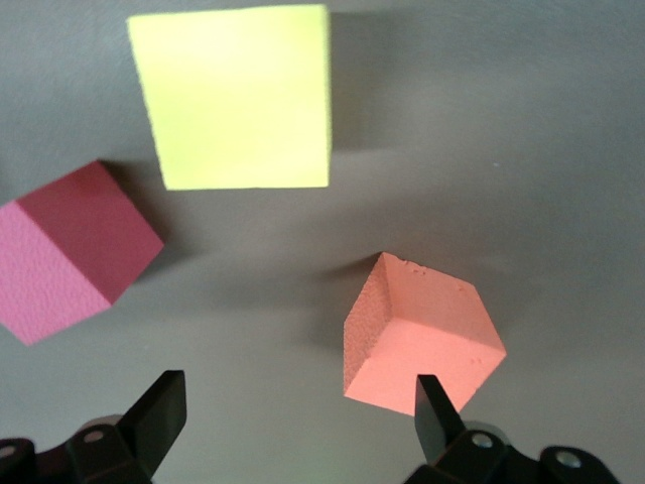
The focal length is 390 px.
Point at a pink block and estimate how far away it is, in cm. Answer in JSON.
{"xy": [417, 320], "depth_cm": 18.2}
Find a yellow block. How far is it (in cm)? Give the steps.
Position in the image: (234, 80)
Opposite edges: (144, 99), (329, 95)
Size in pixels = √((329 - 144)² + (99 - 95)²) = 185 px
True size ≈ 6.4 cm
Distance = focal length × true size / size in pixels = 390 × 6.4 / 185 = 13.5 cm
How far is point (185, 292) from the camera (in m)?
0.250
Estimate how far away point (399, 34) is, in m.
0.174
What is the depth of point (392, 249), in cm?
22.8
